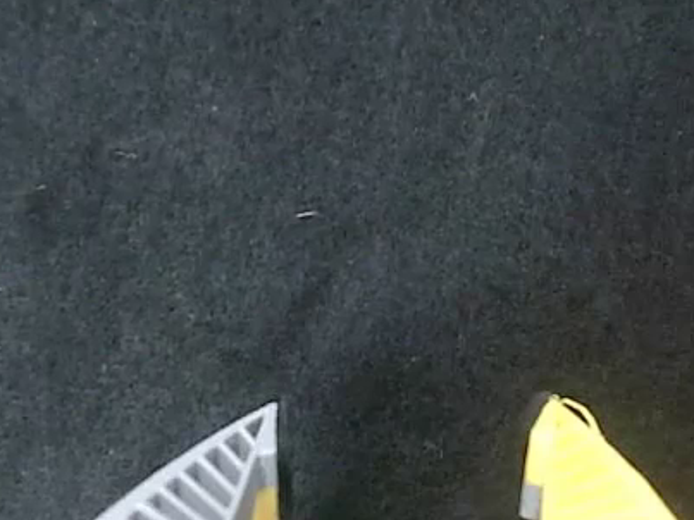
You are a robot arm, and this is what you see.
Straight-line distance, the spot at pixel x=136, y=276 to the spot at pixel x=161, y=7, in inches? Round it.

Just about 2 in.

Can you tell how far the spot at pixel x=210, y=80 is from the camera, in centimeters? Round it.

It's roughly 16 cm from the lens.

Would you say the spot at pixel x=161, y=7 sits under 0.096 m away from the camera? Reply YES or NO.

NO.

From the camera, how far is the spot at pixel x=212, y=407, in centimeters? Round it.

Maybe 15 cm.

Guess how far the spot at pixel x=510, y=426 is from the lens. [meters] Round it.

Approximately 0.15 m.

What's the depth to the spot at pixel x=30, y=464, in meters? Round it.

0.14 m, roughly.

